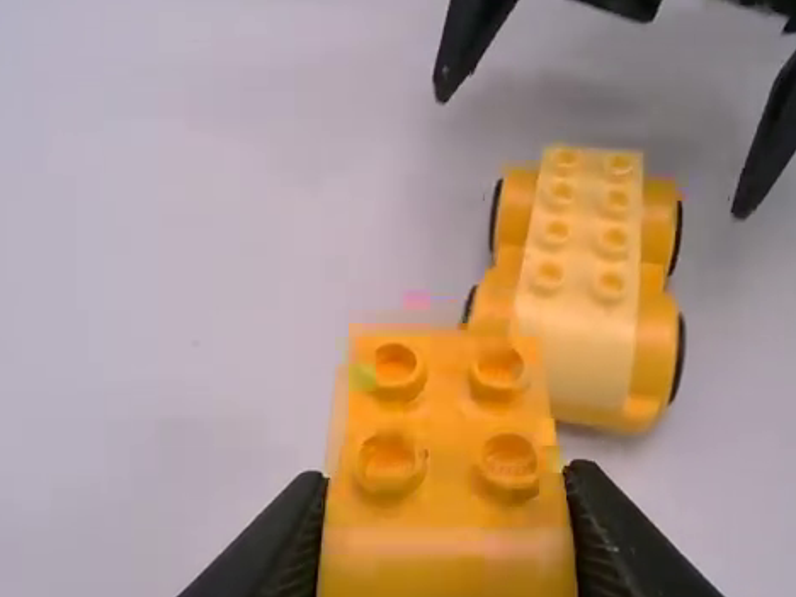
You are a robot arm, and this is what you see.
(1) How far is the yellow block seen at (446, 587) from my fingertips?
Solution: My estimate: 1.6 cm.
